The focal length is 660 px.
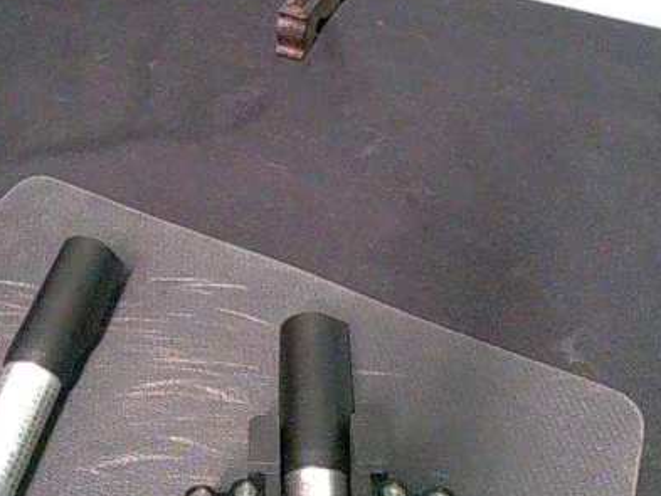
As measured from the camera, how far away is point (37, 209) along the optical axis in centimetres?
23.9

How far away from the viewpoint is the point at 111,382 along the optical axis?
0.196 meters

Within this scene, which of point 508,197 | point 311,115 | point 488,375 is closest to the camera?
point 488,375

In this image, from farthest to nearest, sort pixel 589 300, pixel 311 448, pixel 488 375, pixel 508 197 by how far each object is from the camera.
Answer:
1. pixel 508 197
2. pixel 589 300
3. pixel 488 375
4. pixel 311 448

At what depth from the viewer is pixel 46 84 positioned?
286 millimetres

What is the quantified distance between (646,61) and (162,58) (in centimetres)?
22.5

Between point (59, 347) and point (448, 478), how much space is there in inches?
4.55

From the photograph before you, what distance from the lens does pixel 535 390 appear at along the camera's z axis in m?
0.203

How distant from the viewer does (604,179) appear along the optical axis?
0.862ft

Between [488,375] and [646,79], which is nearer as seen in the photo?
[488,375]

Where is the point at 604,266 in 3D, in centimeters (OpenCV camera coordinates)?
(9.4, 0.6, 23.5)

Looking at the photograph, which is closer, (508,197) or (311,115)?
(508,197)

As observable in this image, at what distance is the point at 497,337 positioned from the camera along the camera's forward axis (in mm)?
215

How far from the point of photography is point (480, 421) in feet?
0.644

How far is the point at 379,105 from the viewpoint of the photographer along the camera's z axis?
286 mm

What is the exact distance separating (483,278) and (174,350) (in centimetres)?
10.6

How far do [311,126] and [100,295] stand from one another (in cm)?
11.7

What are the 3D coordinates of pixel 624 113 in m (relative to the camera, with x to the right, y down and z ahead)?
(0.125, -0.058, 0.289)

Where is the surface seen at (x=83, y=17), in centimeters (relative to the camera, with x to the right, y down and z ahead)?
(-12.5, -11.6, 32.2)

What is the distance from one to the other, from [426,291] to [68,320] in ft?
0.375

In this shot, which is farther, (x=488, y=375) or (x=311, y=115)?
(x=311, y=115)

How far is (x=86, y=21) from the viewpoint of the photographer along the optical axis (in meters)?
0.320

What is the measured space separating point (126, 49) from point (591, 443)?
25.2 cm
